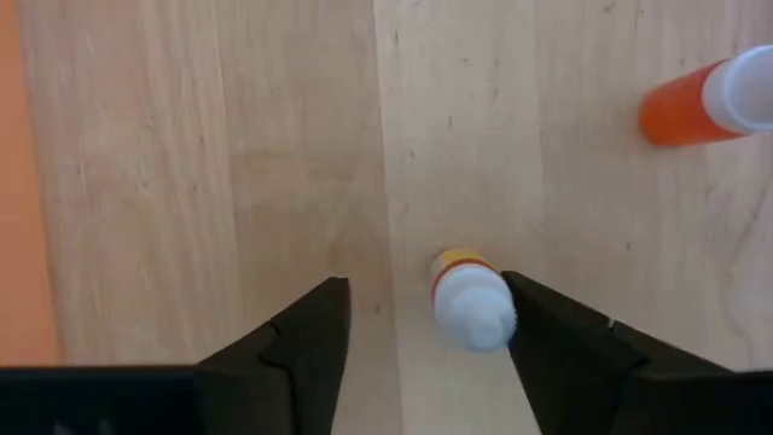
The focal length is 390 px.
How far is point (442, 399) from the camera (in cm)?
11.5
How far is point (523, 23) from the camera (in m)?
0.108
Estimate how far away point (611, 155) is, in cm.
10.9
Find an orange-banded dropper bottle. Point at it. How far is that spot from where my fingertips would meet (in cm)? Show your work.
Where the fingertips would meet: pixel (427, 286), depth ≈ 10.9 cm
Orange-banded dropper bottle: pixel (713, 106), depth ≈ 8.6 cm
Forward = object depth - fingertip depth = 8.6 - 10.9 = -2.3 cm
Right of the fingertips ≈ 6.2 cm
Down from the fingertips ≈ -4.4 cm
Distance = √(forward² + right² + down²) = √((-2.3)² + 6.2² + (-4.4)²) = 7.9 cm
